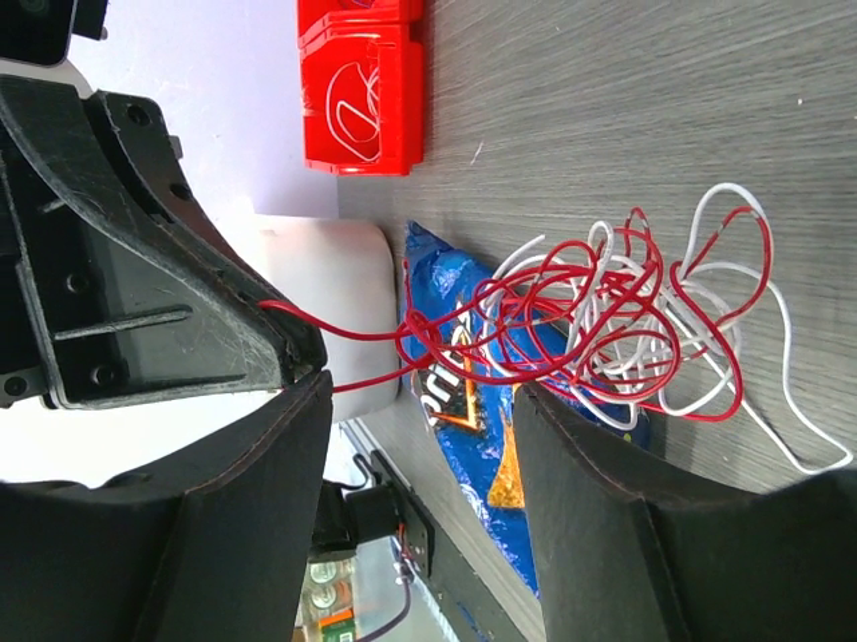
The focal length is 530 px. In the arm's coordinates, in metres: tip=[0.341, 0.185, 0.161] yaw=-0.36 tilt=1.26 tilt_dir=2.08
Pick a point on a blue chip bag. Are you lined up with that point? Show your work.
Blue chip bag: at (469, 415)
Where the gripper would land, going straight down: (762, 338)
Error right in the picture ~ -0.195 m
Error up in the picture ~ -0.101 m
Picture right, in the arm's axes = (cos(yaw), sin(yaw)) = (cos(-0.36), sin(-0.36)) = (0.936, -0.352)
Picture up, in the arm's axes = (-sin(yaw), cos(yaw)) = (0.352, 0.936)
Move = error right * picture right + error up * picture up = -0.195 * (0.936, -0.352) + (-0.101) * (0.352, 0.936) = (-0.218, -0.026) m
Goal = tip + move = (0.341, 0.185) + (-0.218, -0.026) = (0.123, 0.159) m
Length of the move = sqrt((-0.218)**2 + (-0.026)**2) = 0.220 m
Lined up (within 0.02 m)? 0.220 >= 0.02, so no
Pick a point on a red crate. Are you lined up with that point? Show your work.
Red crate: at (343, 143)
Where the gripper would land, going straight down: (762, 338)
Error right in the picture ~ -0.405 m
Error up in the picture ~ 0.113 m
Picture right, in the arm's axes = (cos(yaw), sin(yaw)) = (cos(-0.36), sin(-0.36)) = (0.936, -0.352)
Picture up, in the arm's axes = (-sin(yaw), cos(yaw)) = (0.352, 0.936)
Move = error right * picture right + error up * picture up = -0.405 * (0.936, -0.352) + 0.113 * (0.352, 0.936) = (-0.339, 0.248) m
Goal = tip + move = (0.341, 0.185) + (-0.339, 0.248) = (0.002, 0.433) m
Length of the move = sqrt((-0.339)**2 + 0.248**2) = 0.420 m
Lined up (within 0.02 m)? 0.420 >= 0.02, so no
